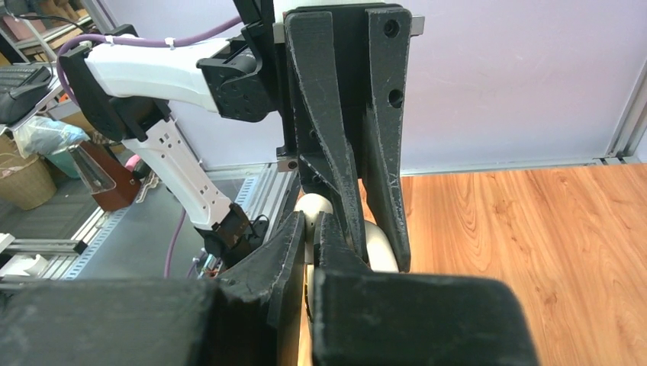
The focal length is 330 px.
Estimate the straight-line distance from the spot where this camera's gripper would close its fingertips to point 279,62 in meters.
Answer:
0.089

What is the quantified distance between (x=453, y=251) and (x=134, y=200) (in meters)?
0.855

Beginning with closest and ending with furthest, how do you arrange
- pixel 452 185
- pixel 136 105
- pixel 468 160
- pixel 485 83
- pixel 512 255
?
pixel 136 105, pixel 512 255, pixel 485 83, pixel 452 185, pixel 468 160

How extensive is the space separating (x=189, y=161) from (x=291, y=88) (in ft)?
1.264

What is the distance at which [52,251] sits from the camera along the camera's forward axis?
33.15 inches

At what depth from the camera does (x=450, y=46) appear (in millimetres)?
614

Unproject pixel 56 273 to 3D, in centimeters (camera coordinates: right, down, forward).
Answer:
(-64.5, 22.5, 79.1)

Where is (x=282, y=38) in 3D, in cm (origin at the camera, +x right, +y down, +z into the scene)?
(-1.9, -7.2, 16.5)

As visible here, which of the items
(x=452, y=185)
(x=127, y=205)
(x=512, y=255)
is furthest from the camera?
(x=127, y=205)

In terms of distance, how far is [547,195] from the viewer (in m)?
0.622

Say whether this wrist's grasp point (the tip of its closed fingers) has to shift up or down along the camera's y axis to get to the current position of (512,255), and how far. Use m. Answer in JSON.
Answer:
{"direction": "down", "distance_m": 0.109}

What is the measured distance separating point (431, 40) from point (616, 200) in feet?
1.443

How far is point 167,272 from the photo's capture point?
0.701 m

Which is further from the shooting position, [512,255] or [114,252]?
[114,252]

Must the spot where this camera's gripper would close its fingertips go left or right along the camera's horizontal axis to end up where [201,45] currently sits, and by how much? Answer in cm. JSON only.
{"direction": "left", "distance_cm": 11.1}

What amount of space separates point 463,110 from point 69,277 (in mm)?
981

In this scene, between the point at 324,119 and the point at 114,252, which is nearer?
the point at 324,119

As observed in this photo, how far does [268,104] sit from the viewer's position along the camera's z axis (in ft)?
0.905

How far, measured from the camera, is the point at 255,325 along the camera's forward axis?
50 mm

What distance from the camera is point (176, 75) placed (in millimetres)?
319

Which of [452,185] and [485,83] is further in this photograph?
[452,185]

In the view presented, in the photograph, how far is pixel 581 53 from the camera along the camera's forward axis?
1.903ft

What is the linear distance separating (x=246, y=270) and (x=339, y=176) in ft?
0.256

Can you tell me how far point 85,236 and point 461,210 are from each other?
36.91 inches

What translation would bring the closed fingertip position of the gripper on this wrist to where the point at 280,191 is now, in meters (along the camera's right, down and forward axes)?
(-0.093, 0.008, 0.669)

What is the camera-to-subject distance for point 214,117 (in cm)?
84.2

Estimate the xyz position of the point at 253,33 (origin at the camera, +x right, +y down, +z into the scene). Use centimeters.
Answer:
(-5.1, -11.3, 25.0)
